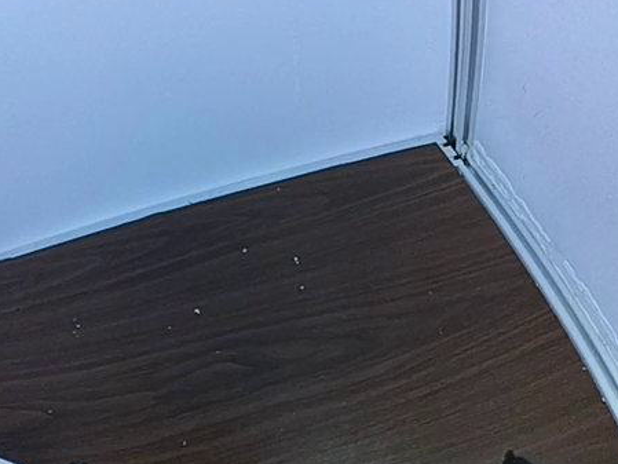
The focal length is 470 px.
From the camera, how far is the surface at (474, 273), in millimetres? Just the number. 443
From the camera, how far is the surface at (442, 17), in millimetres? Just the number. 501
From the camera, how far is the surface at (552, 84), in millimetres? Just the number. 400
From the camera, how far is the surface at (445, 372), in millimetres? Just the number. 376
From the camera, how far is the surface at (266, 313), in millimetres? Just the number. 441
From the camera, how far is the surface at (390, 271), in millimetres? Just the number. 456
